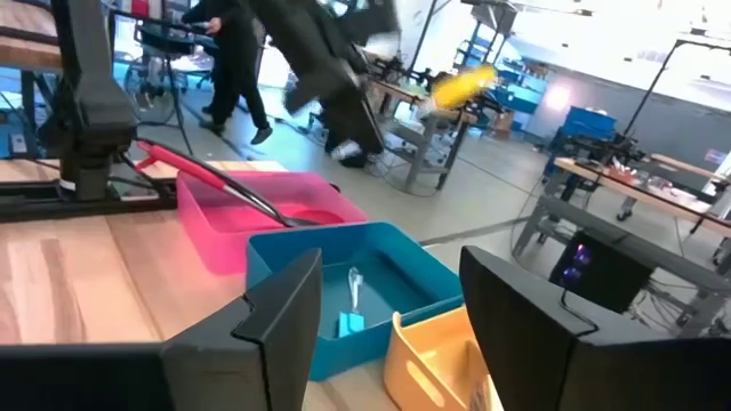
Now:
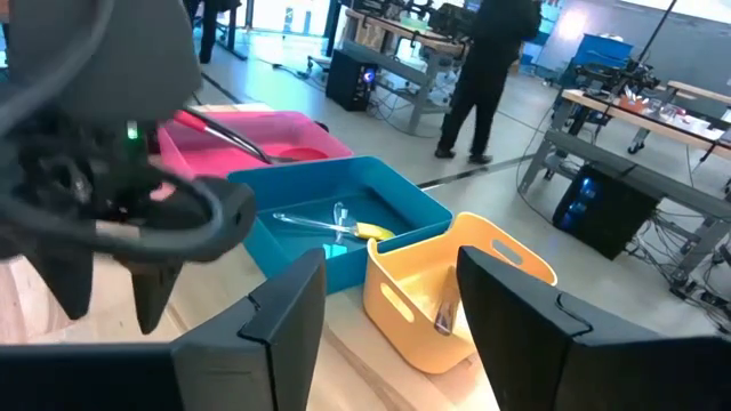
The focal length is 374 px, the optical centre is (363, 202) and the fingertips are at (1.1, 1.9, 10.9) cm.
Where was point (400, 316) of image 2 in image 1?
[428, 399]
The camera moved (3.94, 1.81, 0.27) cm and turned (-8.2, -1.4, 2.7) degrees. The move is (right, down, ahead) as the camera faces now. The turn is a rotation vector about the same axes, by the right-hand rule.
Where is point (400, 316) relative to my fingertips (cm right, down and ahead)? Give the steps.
In image 1: (428, 399)
Lens distortion: small
Without the rotation = (428, 399) rotated by (8.2, 1.4, -2.7) degrees = (441, 333)
Disparity in x = 441 - 400 = 41 px
Pixels from centre = 441 - 363 = 78 px
Depth = (focal length * move right - pixels from centre * move ahead) / disparity = (374 * 3.94 - 78 * 0.27) / 41 = (1473.56 - 21.06) / 41 = 1452.5 / 41 = 35.4 cm
Right of the camera = (x - centre x) * depth / focal length = (400 - 363) * 35.4 / 374 = 3.5 cm
Down from the camera = (y - centre y) * depth / focal length = (316 - 202) * 35.4 / 374 = 10.8 cm
Offset = (right, down, depth) - fingertips = (3.5, 10.8, 35.4) - (1.1, 1.9, 10.9) = (2.4, 8.9, 24.5) cm
Would the fingertips close on that exact spot? no
